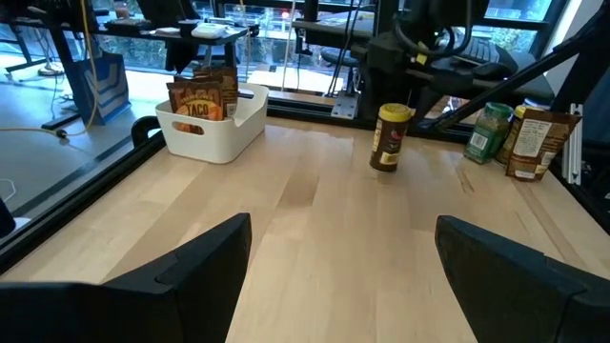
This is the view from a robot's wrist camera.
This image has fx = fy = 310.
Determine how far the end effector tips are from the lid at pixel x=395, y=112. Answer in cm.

38.7 cm, roughly.

